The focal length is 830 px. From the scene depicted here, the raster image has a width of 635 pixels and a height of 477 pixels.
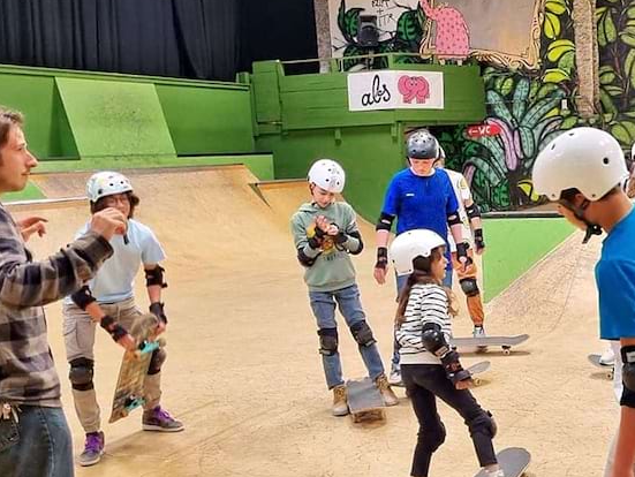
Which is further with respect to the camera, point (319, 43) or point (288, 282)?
point (319, 43)

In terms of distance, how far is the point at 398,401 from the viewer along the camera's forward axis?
15.2ft

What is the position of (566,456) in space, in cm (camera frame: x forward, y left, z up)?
(368, -111, -97)

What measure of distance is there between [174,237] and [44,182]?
1725 mm

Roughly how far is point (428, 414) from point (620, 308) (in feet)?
4.94

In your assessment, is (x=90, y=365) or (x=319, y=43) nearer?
(x=90, y=365)

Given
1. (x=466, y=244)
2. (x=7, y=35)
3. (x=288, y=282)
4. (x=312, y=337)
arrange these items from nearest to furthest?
(x=466, y=244)
(x=312, y=337)
(x=288, y=282)
(x=7, y=35)

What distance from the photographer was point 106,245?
76.7 inches

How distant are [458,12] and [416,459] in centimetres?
1278

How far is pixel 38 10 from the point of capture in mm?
12569

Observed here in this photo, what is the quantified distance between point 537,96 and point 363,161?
3215mm

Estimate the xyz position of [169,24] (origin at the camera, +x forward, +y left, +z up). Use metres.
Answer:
(14.84, 2.65, 3.85)

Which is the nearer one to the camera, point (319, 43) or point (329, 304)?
point (329, 304)

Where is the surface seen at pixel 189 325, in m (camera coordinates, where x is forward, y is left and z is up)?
(7.14, 1.11, -0.75)

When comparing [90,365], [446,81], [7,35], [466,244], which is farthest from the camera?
[446,81]

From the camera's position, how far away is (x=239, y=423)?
177 inches

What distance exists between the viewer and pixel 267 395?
4985mm

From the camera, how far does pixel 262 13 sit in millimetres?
16615

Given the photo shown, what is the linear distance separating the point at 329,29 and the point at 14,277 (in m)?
14.6

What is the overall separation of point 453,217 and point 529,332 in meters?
1.68

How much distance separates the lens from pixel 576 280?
668 cm

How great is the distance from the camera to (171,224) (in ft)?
35.2

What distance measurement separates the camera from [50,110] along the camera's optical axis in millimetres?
11607
